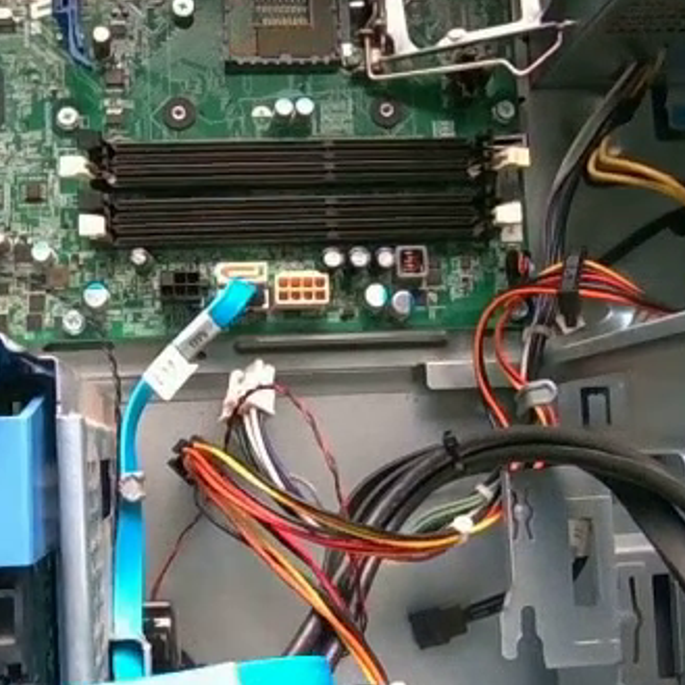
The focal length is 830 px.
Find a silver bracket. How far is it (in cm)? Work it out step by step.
Location: (581, 633)
Edge pixels: (561, 479), (561, 667)
Size in pixels = 667 - 479 = 188 px
True size ≈ 5.6 cm
Depth = focal length × true size / size in pixels = 830 × 5.6 / 188 = 24.7 cm
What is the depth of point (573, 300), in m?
0.259
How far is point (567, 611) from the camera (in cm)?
24.9
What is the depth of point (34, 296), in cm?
28.4
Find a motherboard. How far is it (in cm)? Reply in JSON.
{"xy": [109, 98], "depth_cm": 29.2}
